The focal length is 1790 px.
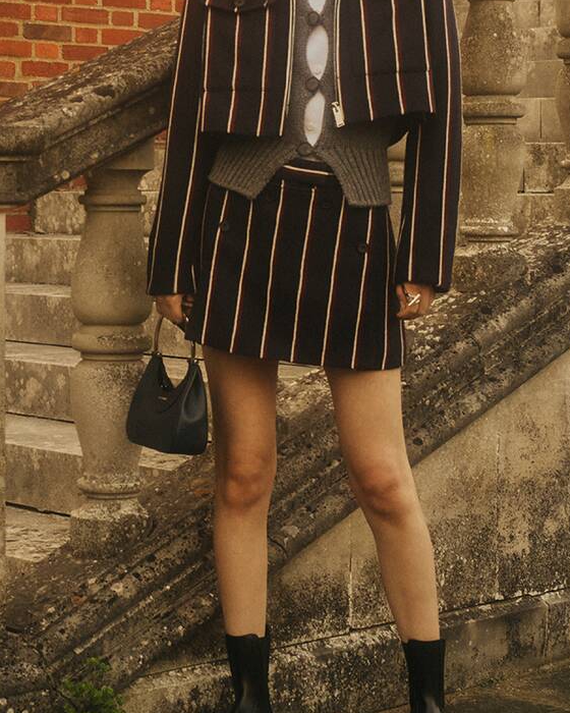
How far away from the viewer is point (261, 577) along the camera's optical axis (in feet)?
12.1

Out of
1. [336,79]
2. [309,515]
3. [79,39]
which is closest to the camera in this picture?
[336,79]

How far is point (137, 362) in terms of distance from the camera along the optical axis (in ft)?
12.5

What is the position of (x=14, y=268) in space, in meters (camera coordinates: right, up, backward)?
(-0.93, 0.30, -6.19)

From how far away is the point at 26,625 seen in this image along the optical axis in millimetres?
3635

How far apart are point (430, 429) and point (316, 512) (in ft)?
1.26

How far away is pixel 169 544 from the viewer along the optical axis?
12.6 feet

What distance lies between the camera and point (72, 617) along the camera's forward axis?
3.67m

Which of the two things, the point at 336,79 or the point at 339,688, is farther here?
the point at 339,688

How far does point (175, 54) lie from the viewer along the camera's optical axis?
368 cm

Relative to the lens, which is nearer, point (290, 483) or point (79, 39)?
point (290, 483)

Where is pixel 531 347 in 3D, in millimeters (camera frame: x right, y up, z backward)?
(616, 21, -4465)

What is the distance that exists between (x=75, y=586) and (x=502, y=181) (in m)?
1.48

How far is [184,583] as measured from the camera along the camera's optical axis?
3.84 metres

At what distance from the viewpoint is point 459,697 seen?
14.1 feet

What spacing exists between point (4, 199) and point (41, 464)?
1273mm

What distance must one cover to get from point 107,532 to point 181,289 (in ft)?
1.95

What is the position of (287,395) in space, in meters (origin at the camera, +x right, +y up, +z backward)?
(0.01, -0.09, -4.27)

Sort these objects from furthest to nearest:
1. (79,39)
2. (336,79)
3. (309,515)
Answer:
(79,39), (309,515), (336,79)

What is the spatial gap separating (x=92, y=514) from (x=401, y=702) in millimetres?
935

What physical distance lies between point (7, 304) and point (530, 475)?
2006 mm

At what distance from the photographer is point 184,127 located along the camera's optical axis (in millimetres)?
3513
